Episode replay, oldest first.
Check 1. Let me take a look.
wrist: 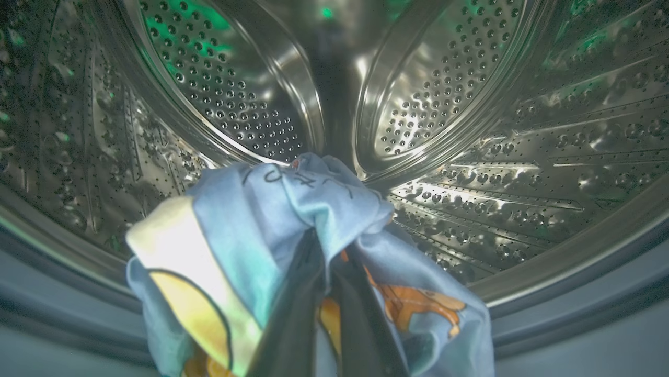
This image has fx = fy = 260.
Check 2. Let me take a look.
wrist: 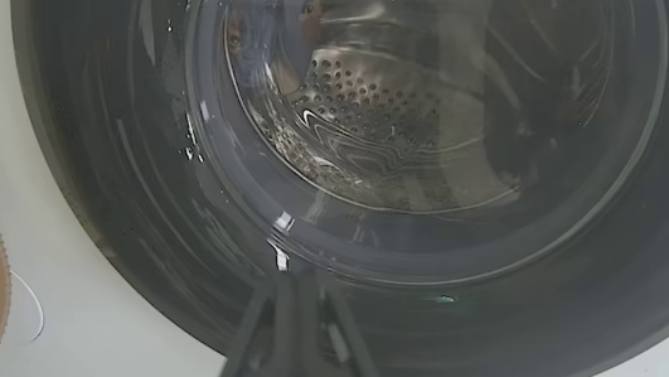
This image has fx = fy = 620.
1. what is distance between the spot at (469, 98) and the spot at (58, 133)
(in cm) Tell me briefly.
Best guess: 26.2 cm.
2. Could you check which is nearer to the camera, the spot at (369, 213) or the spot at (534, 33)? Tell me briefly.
It's the spot at (534, 33).
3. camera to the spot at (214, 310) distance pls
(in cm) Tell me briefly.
43.7 cm or so.
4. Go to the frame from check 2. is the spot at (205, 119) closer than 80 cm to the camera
yes
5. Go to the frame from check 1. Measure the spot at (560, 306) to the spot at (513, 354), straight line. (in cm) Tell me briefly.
They're about 3.5 cm apart.
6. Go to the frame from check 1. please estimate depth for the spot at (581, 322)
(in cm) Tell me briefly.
It's roughly 11.3 cm from the lens.
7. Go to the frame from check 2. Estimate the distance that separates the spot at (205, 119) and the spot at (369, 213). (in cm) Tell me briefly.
My estimate is 13.2 cm.
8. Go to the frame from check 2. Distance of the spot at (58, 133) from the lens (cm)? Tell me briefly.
It's 38.6 cm away.
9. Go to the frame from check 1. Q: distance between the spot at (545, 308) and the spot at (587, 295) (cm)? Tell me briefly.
Somewhere around 2.0 cm.
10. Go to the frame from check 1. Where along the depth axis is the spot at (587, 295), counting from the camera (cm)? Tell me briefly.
I'd estimate 11.4 cm.
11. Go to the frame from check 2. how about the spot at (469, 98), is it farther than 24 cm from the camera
yes
